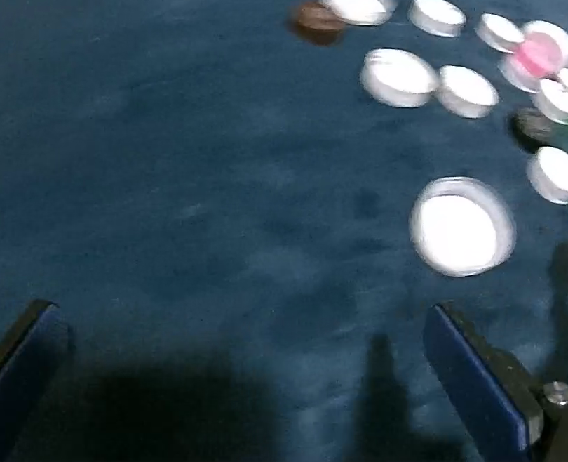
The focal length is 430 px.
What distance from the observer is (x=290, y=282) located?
0.493 ft

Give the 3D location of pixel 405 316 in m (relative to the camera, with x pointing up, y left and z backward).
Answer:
(-0.032, -0.045, -0.153)

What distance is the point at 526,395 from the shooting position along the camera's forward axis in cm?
7.3

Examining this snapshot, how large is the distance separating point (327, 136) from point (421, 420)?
121 millimetres

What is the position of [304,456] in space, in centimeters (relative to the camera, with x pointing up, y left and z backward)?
(-7.2, -0.8, -12.5)

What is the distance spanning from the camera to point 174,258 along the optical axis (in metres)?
0.15

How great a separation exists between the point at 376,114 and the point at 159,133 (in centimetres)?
10.1

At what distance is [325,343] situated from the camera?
143 millimetres

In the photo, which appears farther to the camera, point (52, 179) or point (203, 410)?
point (52, 179)

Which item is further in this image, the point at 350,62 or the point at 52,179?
the point at 350,62

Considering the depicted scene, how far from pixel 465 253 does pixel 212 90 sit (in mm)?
131

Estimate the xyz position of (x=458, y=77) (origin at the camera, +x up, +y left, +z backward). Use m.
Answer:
(0.080, -0.096, -0.209)

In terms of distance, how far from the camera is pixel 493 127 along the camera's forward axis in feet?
0.70

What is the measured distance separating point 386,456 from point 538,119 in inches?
7.70

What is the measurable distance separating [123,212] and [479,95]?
0.19 metres

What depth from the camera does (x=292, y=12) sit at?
22.5 centimetres

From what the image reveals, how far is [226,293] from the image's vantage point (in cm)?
14.4

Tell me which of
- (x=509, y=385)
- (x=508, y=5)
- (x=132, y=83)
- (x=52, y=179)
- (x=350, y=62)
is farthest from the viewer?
(x=508, y=5)

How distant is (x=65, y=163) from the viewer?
0.498 ft

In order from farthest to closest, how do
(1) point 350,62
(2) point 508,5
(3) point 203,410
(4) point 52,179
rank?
(2) point 508,5, (1) point 350,62, (4) point 52,179, (3) point 203,410

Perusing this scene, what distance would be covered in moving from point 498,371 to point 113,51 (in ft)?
0.66

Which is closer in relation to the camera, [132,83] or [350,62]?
[132,83]

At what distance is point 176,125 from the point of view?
17.1cm
